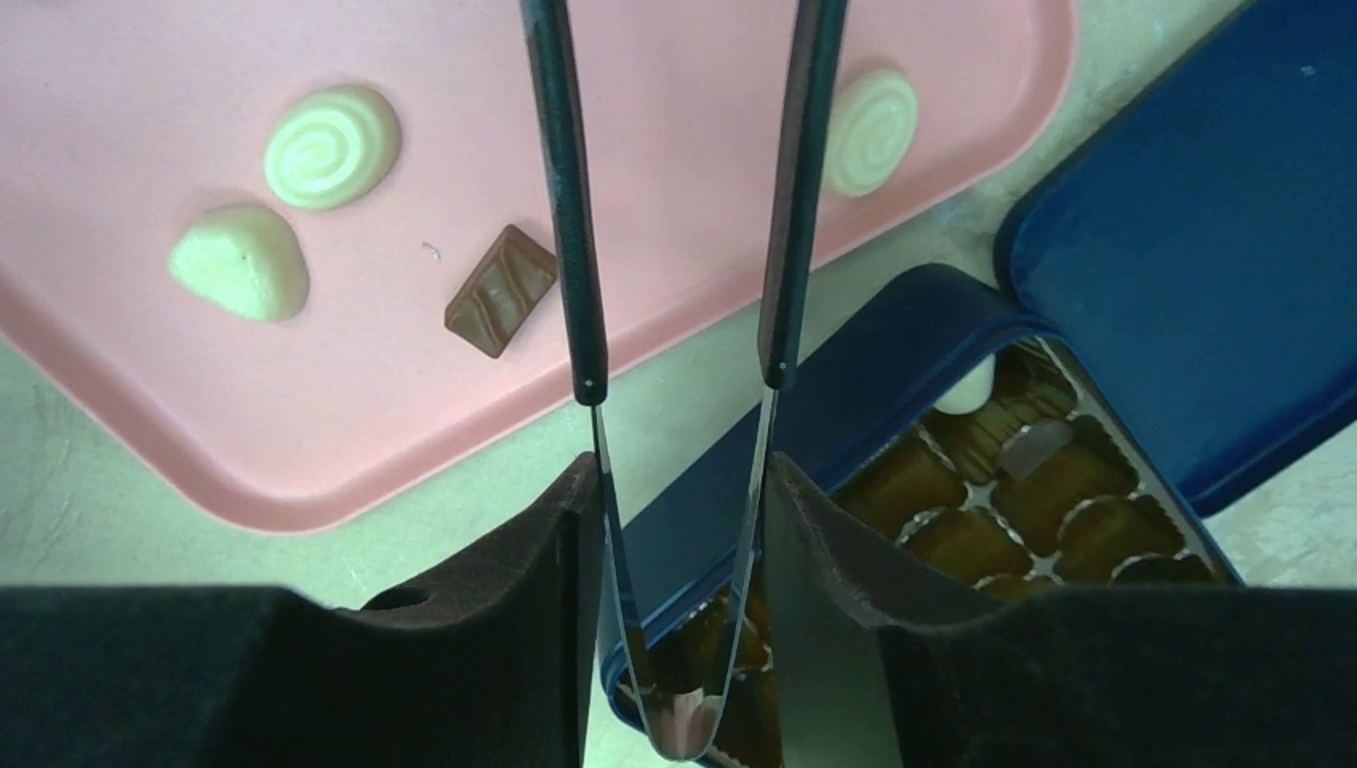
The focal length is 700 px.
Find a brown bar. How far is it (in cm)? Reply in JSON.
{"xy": [511, 280], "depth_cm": 19.9}
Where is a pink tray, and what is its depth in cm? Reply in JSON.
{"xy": [290, 416], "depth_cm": 22.1}
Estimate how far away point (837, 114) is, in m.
0.201
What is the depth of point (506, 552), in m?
0.091
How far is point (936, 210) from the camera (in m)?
0.231
